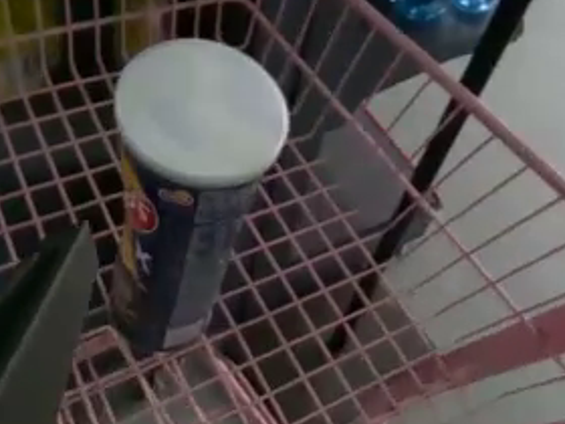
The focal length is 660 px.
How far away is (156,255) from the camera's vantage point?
1.037 ft

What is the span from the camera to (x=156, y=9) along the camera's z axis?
0.533 m

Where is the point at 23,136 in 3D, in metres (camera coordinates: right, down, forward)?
(-0.242, -0.069, 0.622)

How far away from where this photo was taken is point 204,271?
0.330 metres

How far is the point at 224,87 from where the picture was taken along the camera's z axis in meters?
0.288

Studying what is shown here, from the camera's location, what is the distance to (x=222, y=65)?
0.966 ft

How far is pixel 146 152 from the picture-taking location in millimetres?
264

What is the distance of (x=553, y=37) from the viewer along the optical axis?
6.243ft

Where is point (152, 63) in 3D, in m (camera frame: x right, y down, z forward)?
(-0.056, -0.063, 0.288)

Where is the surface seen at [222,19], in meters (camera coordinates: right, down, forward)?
(-0.051, -0.162, 0.575)

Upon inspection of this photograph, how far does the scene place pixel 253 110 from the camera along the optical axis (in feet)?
0.935

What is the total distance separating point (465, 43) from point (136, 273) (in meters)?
0.653

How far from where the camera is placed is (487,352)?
0.465 metres
